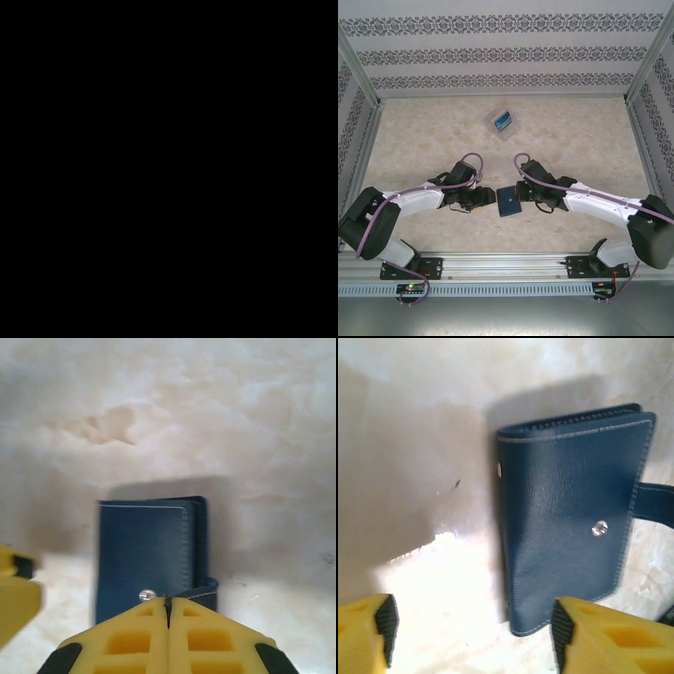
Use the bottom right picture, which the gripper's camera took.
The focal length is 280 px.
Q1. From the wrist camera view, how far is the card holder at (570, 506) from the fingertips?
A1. The fingertips are 6.3 cm from the card holder at (570, 506).

